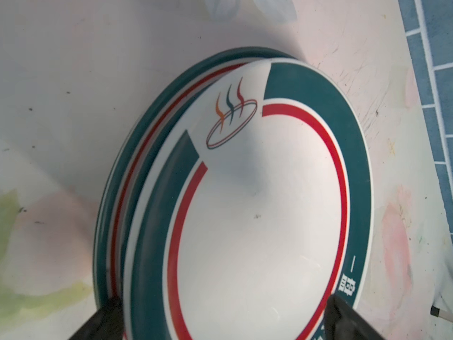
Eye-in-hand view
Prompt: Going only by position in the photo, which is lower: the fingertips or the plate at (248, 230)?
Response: the fingertips

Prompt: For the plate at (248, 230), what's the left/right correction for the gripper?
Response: right: 1.5cm

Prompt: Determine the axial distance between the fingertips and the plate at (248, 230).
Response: 4.5cm

